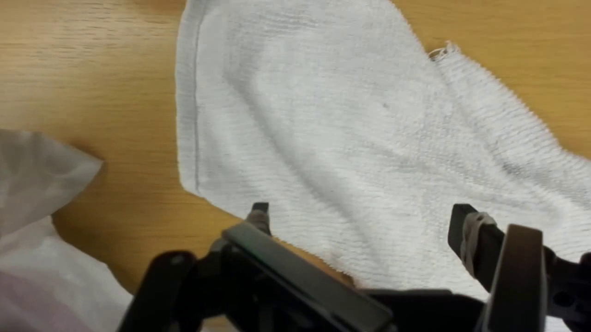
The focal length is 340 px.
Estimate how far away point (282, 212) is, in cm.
27.2
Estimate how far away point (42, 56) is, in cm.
26.3
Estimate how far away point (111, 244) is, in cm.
27.2
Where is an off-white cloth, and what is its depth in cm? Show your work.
Location: (347, 129)
Edge pixels: (178, 149), (562, 149)
Size in the image = 562 - 178 = 384 px
Physical size ≈ 30.9 cm
Depth = focal length × physical size / size in the image = 340 × 30.9 / 384 = 27.4 cm
